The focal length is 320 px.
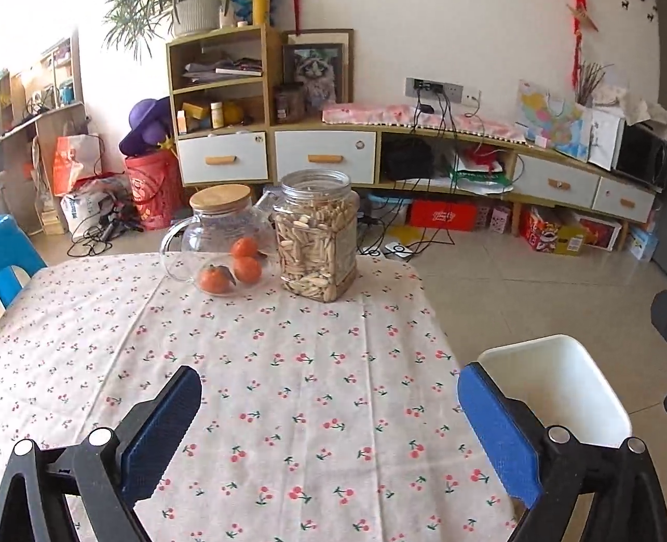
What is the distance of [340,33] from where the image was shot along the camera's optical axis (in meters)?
1.066

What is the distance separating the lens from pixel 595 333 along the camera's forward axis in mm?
759

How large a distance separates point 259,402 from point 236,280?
19.3 centimetres

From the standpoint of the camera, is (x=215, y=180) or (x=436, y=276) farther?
(x=215, y=180)

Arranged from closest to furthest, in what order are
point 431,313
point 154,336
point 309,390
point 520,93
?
point 309,390
point 154,336
point 431,313
point 520,93

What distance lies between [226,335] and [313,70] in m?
1.214

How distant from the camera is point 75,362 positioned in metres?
0.298

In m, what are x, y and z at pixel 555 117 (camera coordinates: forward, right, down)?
(1.088, 1.025, -0.719)

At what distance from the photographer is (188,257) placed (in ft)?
1.320

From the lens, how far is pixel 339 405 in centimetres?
28.7

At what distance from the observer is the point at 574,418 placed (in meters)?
0.377

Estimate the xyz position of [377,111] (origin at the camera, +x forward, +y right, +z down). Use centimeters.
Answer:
(107.4, 16.2, -58.9)

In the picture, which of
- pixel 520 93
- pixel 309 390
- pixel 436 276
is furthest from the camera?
pixel 520 93

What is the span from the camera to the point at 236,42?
3.490 feet

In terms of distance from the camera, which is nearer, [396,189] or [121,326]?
[121,326]

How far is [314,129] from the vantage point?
1055 millimetres

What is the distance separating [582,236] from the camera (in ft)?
3.624

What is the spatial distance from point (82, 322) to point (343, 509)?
1.381 ft

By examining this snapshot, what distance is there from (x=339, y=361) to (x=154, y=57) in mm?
1597

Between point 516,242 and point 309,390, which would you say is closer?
point 309,390

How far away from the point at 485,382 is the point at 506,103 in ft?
4.991

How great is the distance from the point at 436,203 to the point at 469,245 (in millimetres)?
214

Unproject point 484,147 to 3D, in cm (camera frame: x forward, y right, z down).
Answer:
(109.3, 59.3, -49.0)
